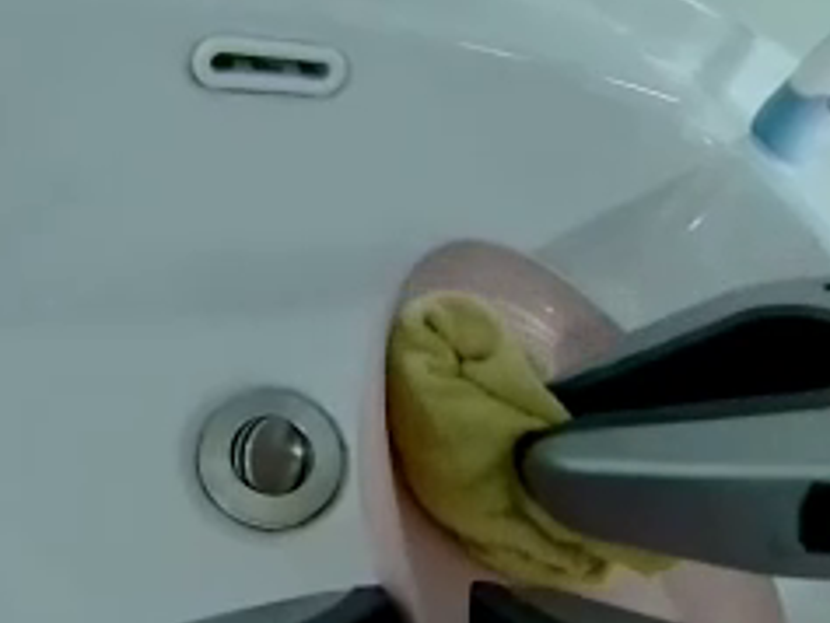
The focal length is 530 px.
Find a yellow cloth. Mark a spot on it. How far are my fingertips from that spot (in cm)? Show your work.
Where the fingertips would meet: pixel (453, 566), depth ~ 11.0 cm
Yellow cloth: pixel (464, 383), depth ~ 13.3 cm
Forward = object depth - fingertip depth = 13.3 - 11.0 = 2.3 cm
Right of the fingertips ~ 0.4 cm
Down from the fingertips ~ -3.8 cm
Distance = sqrt(forward**2 + right**2 + down**2) = sqrt(2.3**2 + 0.4**2 + (-3.8)**2) = 4.5 cm
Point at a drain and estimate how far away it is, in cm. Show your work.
Pixel: (267, 453)
Edges: (271, 390), (271, 530)
Size in pixels = 530 - 390 = 140 px
Real size ~ 6.1 cm
Distance from the camera = focal length * real size / size in pixels = 530 * 6.1 / 140 = 23.1 cm
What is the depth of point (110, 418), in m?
0.196
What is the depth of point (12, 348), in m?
0.187
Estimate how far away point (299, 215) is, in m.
0.219
